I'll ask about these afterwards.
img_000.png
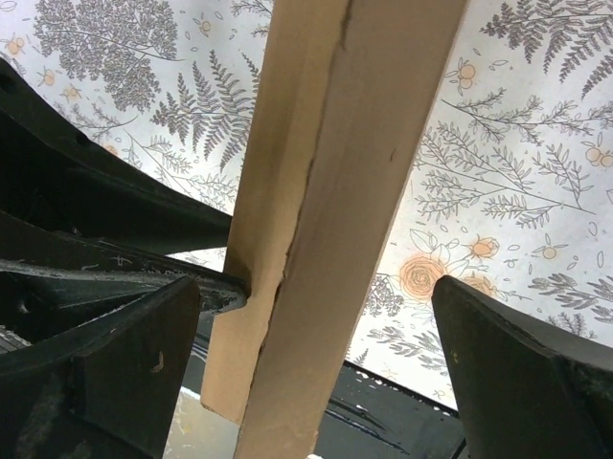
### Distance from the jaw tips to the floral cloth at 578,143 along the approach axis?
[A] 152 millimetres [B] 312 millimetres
[A] 152 millimetres

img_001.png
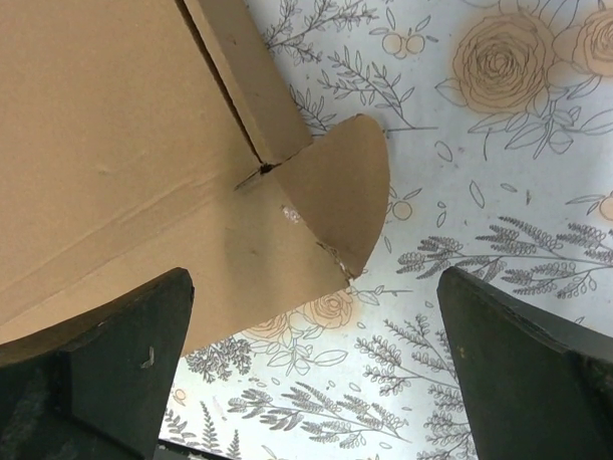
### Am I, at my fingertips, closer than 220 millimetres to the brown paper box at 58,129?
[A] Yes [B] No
[A] Yes

